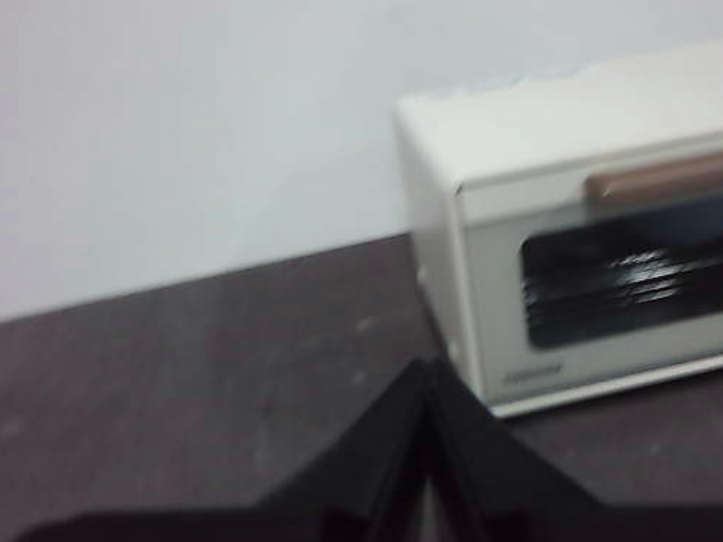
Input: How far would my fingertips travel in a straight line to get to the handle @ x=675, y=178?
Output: That's about 27.5 centimetres.
